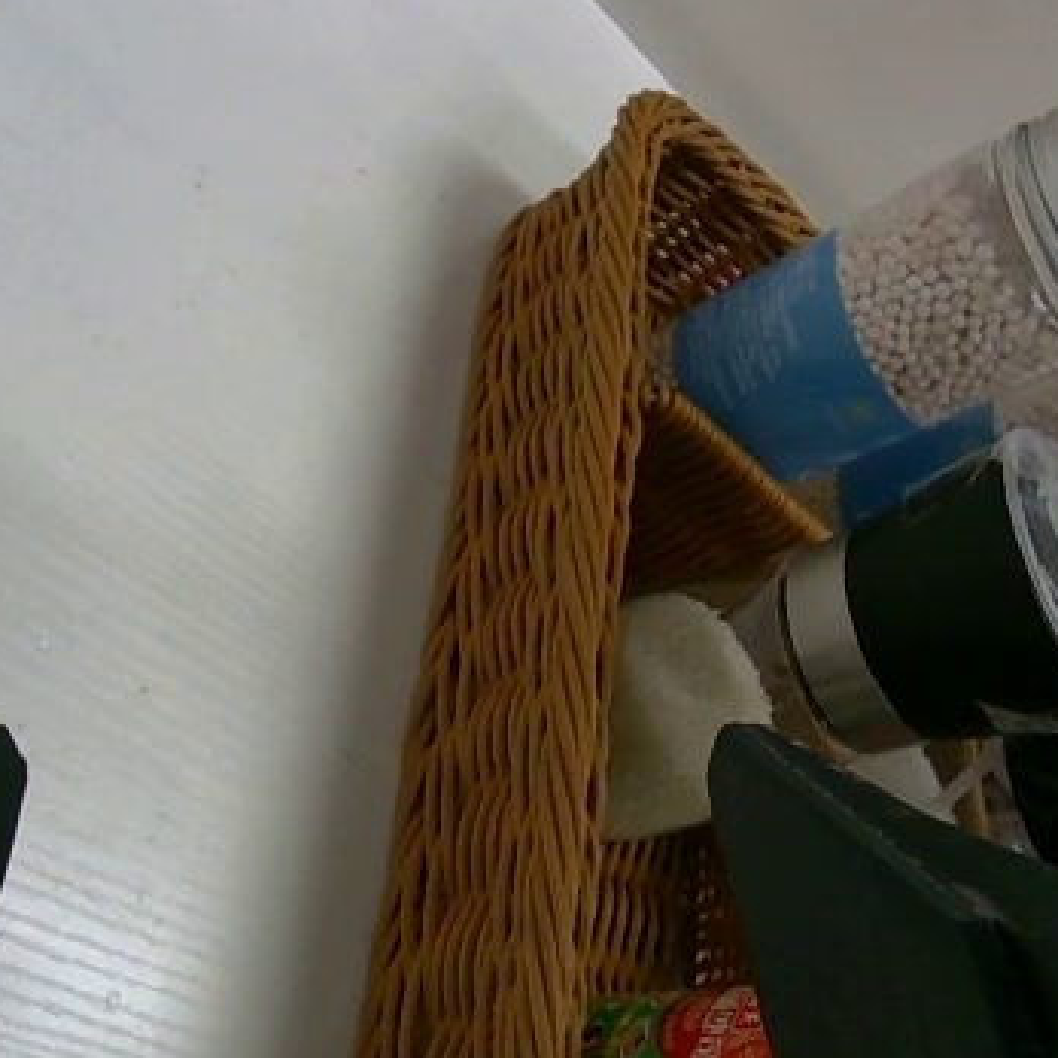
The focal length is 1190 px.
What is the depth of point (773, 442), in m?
0.318
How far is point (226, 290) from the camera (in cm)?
29.4
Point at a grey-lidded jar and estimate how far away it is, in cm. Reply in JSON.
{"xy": [1016, 259], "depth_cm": 26.7}
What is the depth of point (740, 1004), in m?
0.212
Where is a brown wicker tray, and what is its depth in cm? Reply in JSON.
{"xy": [597, 494], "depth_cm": 26.8}
